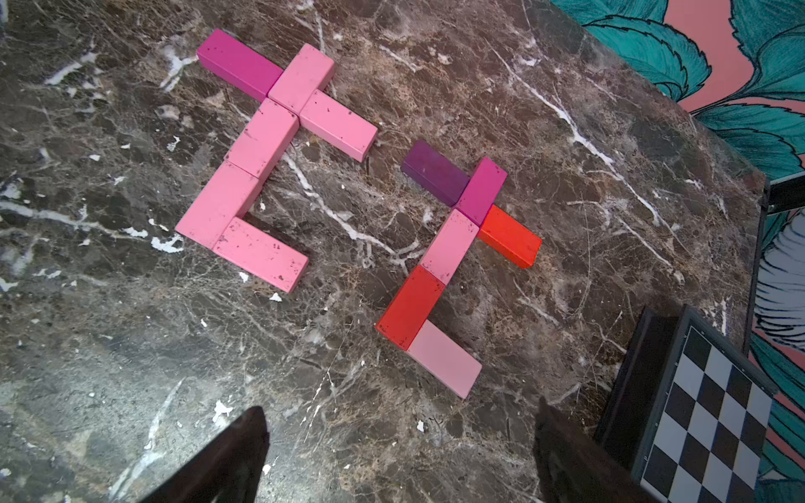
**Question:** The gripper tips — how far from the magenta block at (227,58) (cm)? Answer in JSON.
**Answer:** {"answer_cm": 28.0}

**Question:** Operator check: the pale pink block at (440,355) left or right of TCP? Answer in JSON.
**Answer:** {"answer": "right"}

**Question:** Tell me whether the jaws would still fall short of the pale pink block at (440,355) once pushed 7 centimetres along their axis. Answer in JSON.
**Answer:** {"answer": true}

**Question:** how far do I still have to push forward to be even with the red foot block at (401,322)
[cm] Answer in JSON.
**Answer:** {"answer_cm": 11.9}

